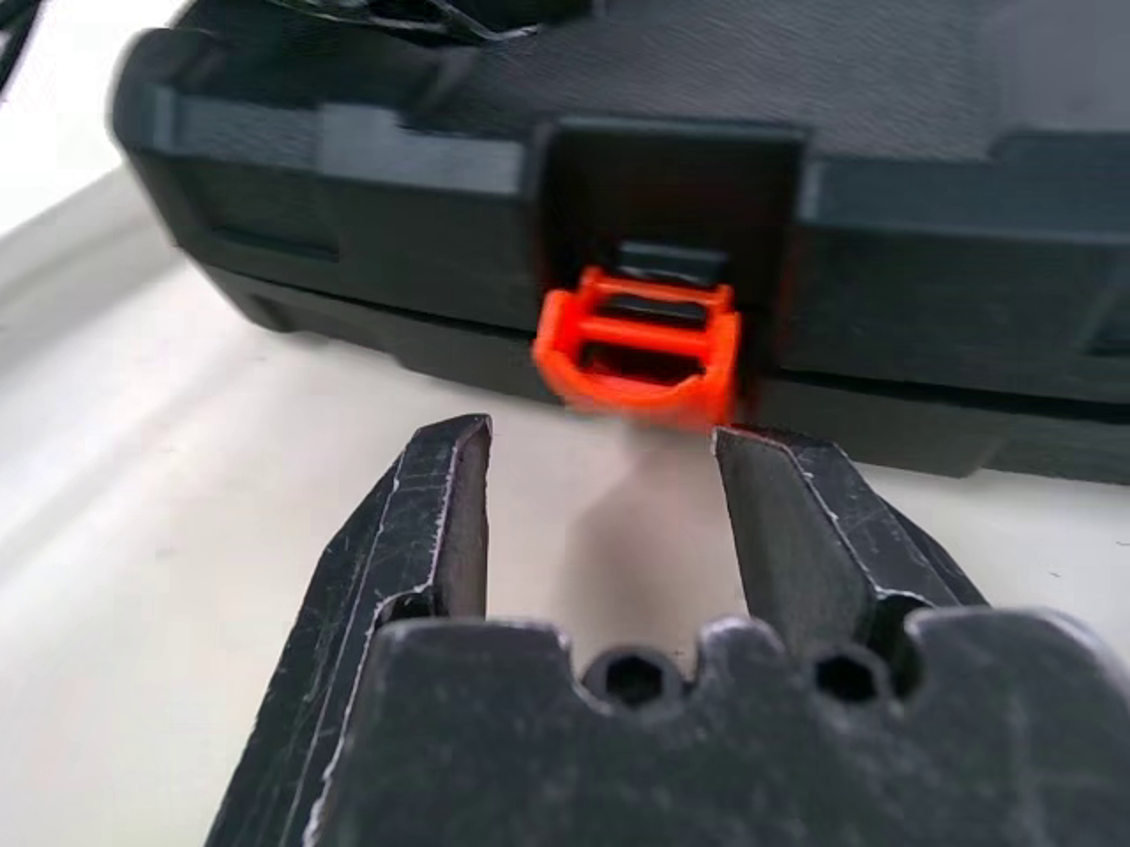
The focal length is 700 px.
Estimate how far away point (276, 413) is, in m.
0.155
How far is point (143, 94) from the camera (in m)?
0.119
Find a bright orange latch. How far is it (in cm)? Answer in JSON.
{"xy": [625, 344], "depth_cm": 10.1}
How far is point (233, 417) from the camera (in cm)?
15.6
